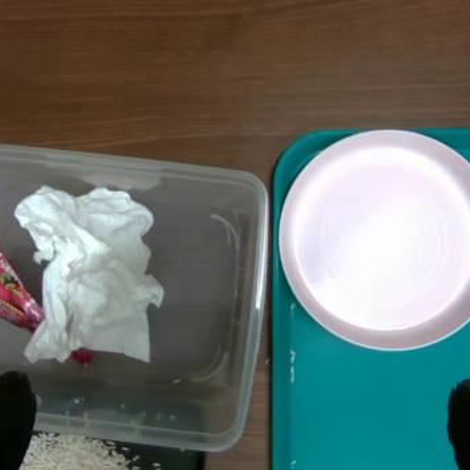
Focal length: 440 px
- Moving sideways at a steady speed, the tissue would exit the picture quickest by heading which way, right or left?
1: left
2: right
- 1
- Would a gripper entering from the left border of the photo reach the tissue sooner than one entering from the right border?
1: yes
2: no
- 1
